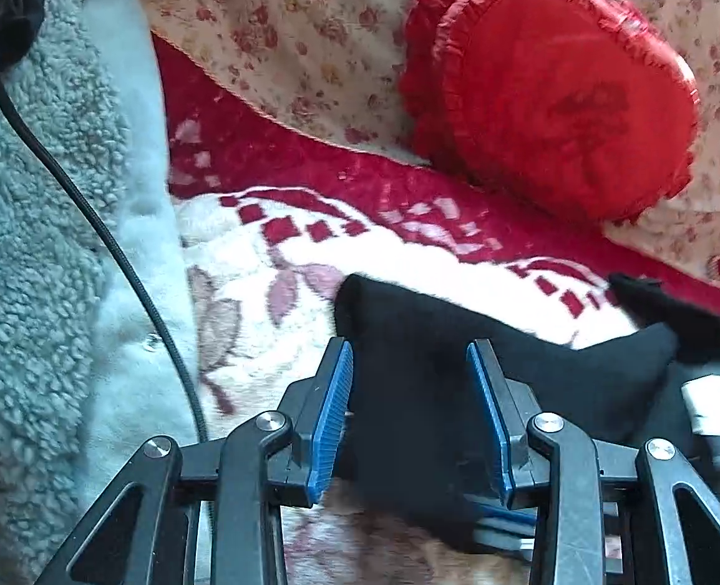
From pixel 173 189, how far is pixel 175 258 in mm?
96

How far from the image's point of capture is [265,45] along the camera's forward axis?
1.269 ft

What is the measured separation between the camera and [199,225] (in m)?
0.276

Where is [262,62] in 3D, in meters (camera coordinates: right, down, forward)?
(-0.128, -0.274, 0.398)

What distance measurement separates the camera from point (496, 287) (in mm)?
293

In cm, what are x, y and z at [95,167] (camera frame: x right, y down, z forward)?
(-17.1, -7.3, 19.2)

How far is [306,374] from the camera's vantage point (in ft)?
0.736

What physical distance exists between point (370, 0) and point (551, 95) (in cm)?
24.4

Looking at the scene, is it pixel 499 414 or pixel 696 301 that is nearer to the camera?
pixel 499 414

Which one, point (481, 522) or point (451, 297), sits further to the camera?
point (451, 297)

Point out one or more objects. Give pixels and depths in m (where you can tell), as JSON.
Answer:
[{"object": "red frilly pillow", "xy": [558, 83], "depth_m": 0.304}, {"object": "red-and-cream blanket", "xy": [289, 252], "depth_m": 0.276}, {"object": "black pants", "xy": [414, 371]}, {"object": "black cable", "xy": [108, 239]}]

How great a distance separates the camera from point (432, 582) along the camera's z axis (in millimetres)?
171

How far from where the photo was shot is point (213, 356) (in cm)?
21.9

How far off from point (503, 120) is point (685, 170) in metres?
0.328

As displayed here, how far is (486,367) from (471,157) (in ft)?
1.109

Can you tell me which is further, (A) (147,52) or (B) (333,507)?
(A) (147,52)

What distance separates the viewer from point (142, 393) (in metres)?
0.175

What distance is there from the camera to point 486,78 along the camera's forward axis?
1.039ft
